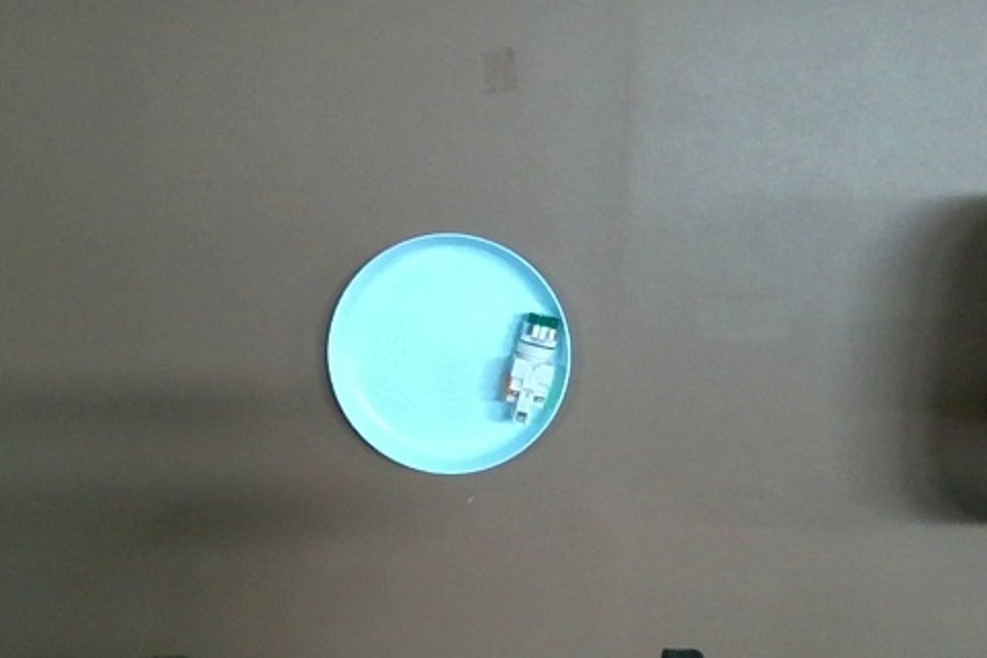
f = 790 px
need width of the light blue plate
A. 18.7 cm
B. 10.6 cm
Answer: A. 18.7 cm
